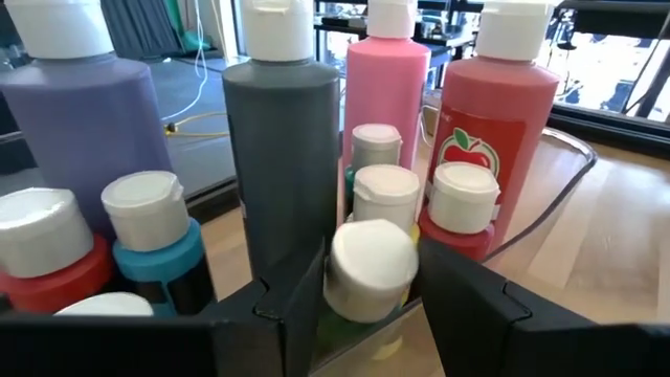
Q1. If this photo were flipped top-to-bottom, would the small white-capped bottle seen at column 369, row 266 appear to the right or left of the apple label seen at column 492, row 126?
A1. left

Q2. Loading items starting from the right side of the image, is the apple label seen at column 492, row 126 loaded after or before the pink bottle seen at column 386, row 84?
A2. before

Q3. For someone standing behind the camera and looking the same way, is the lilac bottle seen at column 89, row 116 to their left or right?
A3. left

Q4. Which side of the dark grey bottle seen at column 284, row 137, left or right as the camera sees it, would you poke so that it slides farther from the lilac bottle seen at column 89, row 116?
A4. left

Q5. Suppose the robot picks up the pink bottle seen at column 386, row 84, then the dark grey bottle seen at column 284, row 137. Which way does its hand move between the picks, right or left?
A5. left

